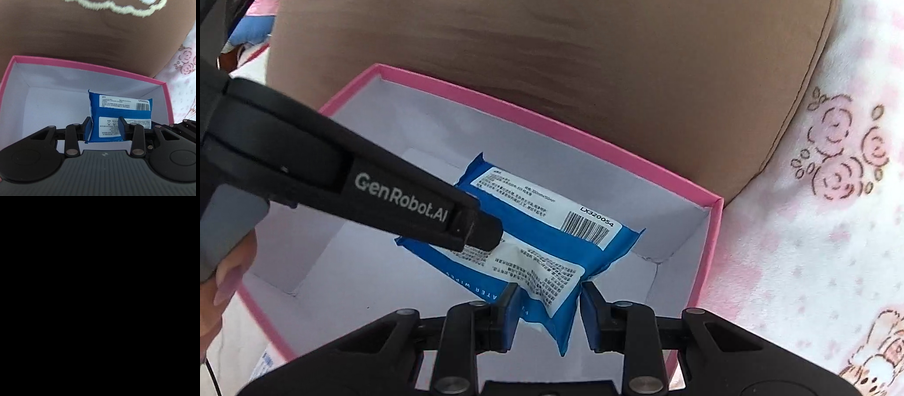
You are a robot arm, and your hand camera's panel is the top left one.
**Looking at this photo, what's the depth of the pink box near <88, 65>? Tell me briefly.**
Measured from the camera, the pink box near <88, 65> is 15.9 cm away.

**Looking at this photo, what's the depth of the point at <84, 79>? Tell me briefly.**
Measured from the camera, the point at <84, 79> is 19.2 cm away.

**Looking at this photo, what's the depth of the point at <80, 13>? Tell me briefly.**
Measured from the camera, the point at <80, 13> is 11.4 cm away.

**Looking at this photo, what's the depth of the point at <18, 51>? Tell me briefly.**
Measured from the camera, the point at <18, 51> is 13.3 cm away.

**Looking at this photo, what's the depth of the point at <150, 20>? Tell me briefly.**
Measured from the camera, the point at <150, 20> is 12.4 cm away.

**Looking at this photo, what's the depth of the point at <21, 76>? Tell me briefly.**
Measured from the camera, the point at <21, 76> is 16.6 cm away.

